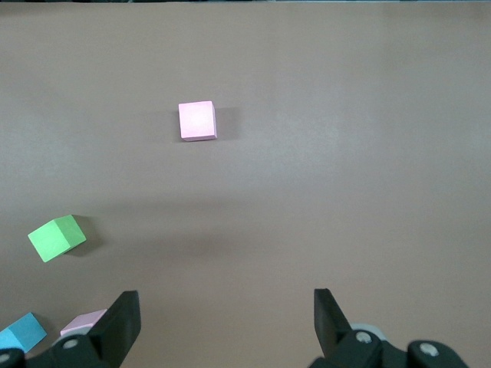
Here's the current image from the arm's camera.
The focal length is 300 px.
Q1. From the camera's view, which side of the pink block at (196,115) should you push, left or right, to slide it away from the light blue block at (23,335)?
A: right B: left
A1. B

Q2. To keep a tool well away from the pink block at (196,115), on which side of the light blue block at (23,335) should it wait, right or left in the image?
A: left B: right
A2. A

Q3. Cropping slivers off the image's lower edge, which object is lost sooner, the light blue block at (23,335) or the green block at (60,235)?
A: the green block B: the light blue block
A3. B

